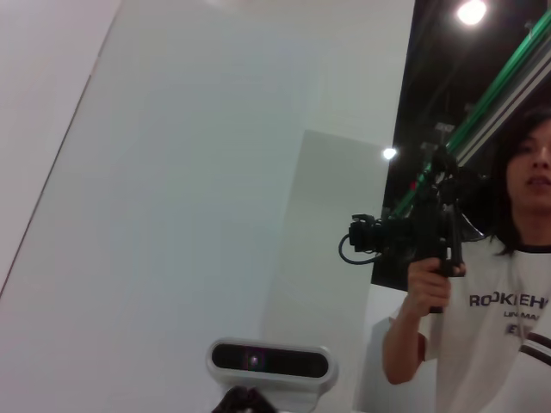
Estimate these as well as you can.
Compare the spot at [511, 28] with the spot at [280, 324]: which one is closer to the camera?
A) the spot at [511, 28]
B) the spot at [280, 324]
B
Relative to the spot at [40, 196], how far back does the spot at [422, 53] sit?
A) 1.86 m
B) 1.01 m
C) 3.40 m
C
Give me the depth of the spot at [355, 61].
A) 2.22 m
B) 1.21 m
A
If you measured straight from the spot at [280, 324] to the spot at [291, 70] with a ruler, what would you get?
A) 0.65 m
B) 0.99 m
B
